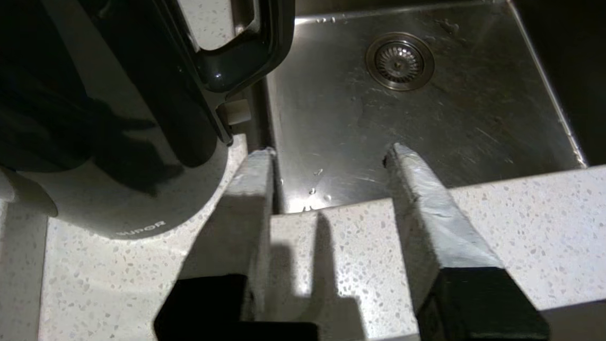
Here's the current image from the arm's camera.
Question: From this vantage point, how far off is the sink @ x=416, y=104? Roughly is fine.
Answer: Approximately 22 in

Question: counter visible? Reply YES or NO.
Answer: YES

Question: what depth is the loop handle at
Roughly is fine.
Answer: Approximately 8 in

